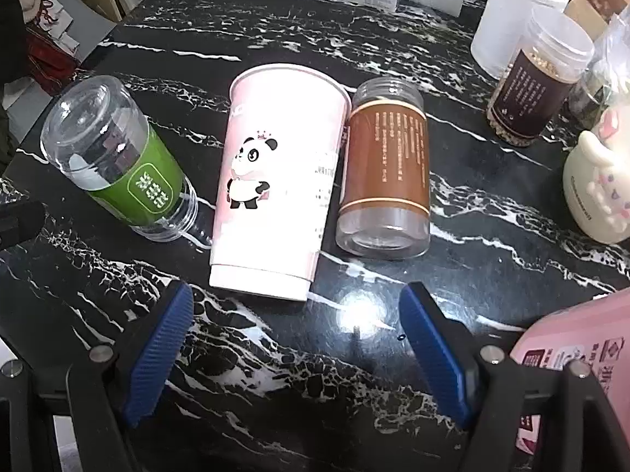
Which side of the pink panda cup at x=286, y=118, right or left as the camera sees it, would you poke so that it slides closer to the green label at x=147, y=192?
right
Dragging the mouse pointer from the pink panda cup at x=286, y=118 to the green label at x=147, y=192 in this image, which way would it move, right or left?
left
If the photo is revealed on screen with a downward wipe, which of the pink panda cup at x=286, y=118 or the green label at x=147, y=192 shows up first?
the pink panda cup
